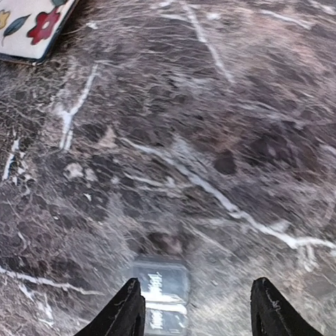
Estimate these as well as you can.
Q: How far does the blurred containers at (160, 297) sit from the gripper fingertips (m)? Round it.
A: 0.06 meters
